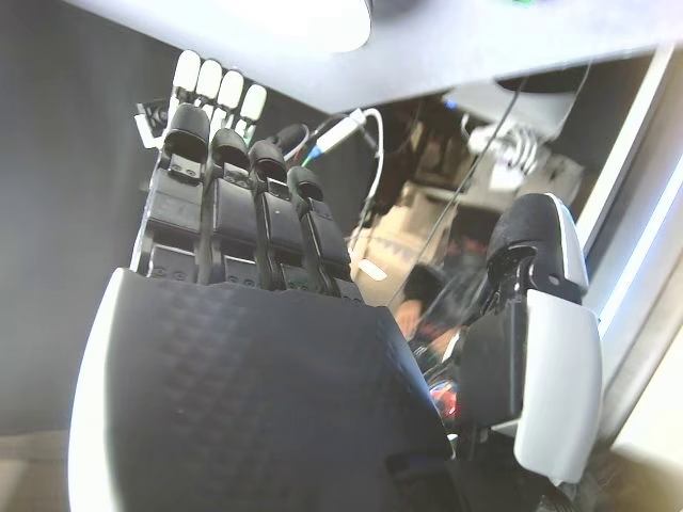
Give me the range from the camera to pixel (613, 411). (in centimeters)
40.2 cm
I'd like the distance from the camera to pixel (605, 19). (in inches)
9.3 in
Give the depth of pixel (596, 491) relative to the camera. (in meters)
0.397 m
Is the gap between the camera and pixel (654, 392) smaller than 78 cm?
yes
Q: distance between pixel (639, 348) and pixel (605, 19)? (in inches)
13.2 in
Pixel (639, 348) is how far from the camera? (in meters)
0.392 m
